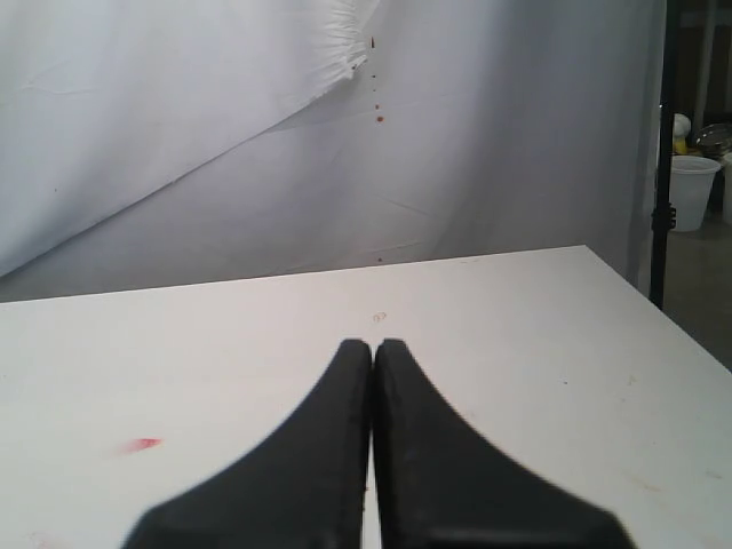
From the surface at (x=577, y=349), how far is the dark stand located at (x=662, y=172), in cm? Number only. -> 65.7
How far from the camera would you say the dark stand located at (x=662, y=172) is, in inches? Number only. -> 40.9
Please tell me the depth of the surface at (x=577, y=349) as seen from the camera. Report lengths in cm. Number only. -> 53.3
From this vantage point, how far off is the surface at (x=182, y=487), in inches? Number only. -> 16.0
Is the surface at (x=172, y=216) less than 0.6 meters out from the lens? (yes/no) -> No.
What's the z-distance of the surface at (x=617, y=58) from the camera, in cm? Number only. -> 101.5
